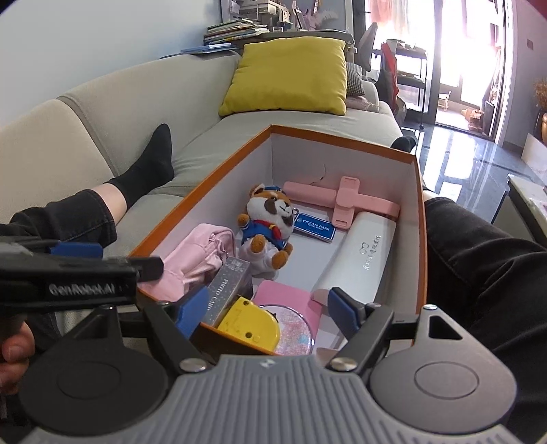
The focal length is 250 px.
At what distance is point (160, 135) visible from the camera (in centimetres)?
56.3

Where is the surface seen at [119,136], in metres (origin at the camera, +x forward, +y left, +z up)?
(0.485, 0.357, 0.219)

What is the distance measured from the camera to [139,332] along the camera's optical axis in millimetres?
78

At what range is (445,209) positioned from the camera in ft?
0.88

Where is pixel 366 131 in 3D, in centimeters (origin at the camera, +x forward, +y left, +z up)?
(63.6, -25.6, 27.5)

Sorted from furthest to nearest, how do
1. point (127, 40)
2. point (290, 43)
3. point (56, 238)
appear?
1. point (290, 43)
2. point (127, 40)
3. point (56, 238)

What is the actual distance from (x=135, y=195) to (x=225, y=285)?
0.33 m

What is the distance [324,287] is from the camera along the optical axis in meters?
0.26

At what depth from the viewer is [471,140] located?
1783mm

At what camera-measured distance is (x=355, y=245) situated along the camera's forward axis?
0.30 meters

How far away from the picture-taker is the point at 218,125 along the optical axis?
0.74m

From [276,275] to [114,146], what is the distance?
473 millimetres

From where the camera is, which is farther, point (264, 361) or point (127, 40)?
point (127, 40)

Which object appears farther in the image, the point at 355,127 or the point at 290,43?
the point at 290,43

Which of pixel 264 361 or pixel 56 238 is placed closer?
pixel 264 361

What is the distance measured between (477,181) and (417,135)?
0.74 m

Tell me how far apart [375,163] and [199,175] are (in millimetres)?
336

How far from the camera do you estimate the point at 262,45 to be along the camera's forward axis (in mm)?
856

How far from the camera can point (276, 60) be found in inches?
31.92

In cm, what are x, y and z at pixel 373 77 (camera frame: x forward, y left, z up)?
(145.6, -69.9, 107.7)

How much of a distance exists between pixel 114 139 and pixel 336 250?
52.3 centimetres

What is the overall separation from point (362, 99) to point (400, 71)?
1.22 meters

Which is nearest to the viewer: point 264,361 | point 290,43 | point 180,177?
point 264,361
